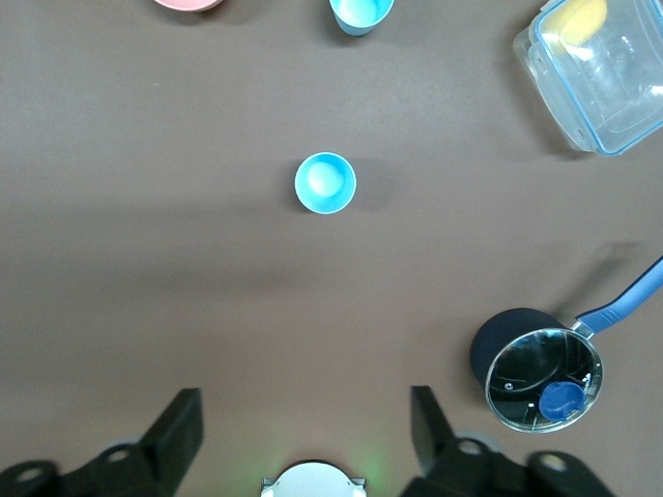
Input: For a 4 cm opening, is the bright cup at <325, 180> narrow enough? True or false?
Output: false
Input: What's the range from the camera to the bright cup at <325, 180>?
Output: Looks like 572 mm.
